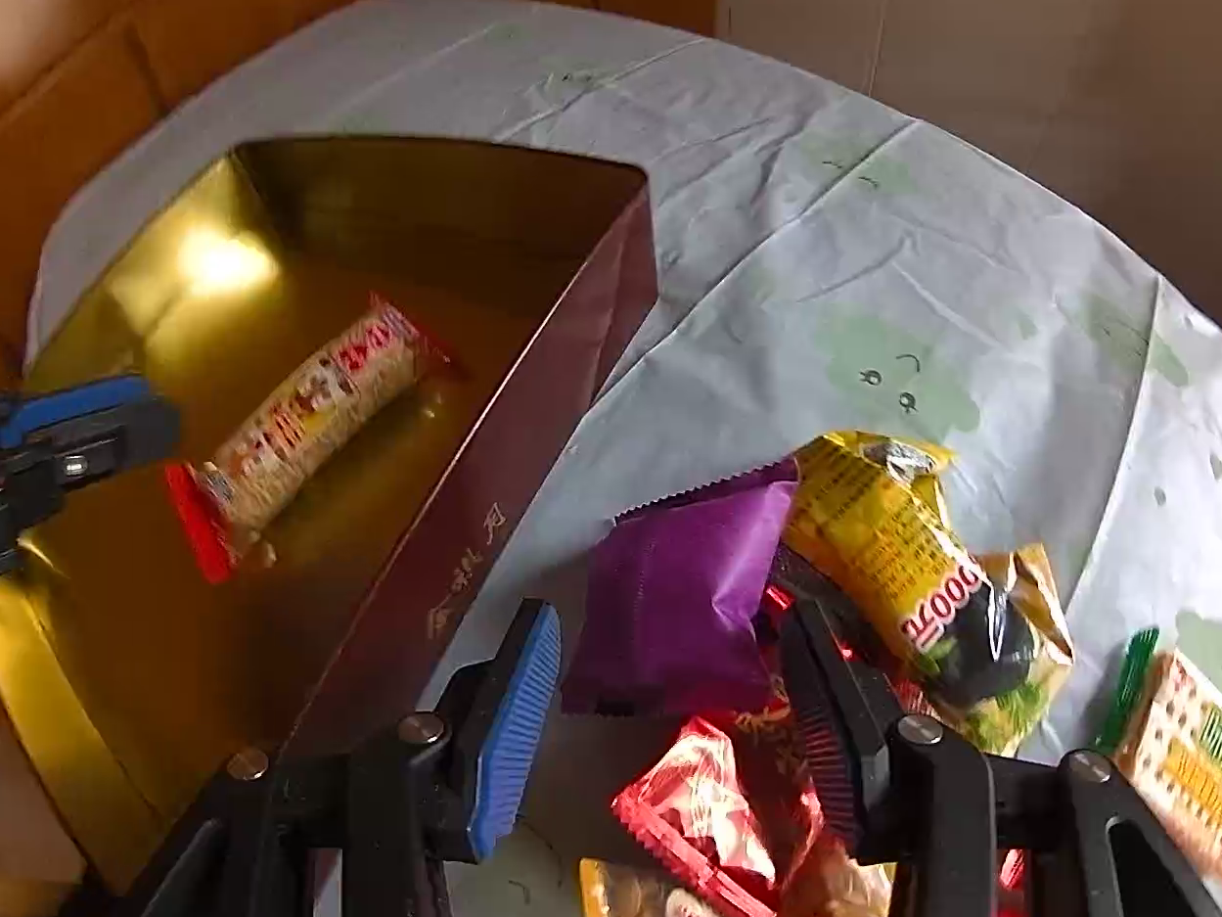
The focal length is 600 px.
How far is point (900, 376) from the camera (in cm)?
20.2
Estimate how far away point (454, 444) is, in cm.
19.6
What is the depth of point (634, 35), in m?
0.362
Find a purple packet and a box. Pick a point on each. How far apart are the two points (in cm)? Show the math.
Purple packet: pixel (678, 579), depth ~ 13.1 cm
Box: pixel (297, 646), depth ~ 16.0 cm
Difference in the image plane ~ 12.6 cm
Depth difference = 16.0 - 13.1 = 2.9 cm
Straight-line distance = sqrt(difference in the image plane**2 + depth difference**2) = sqrt(12.6**2 + 2.9**2) = 12.9 cm
